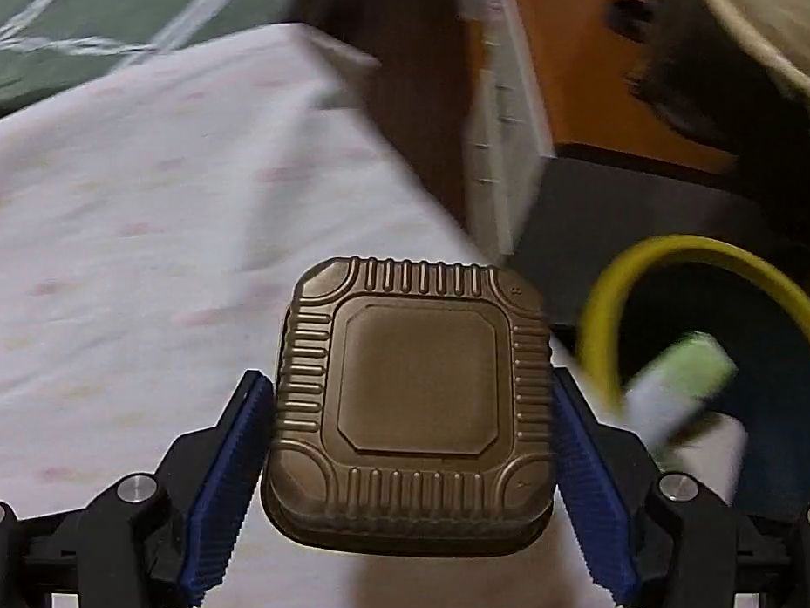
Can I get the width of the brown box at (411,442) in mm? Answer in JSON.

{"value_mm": 51}

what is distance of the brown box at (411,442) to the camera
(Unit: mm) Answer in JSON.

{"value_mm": 89}

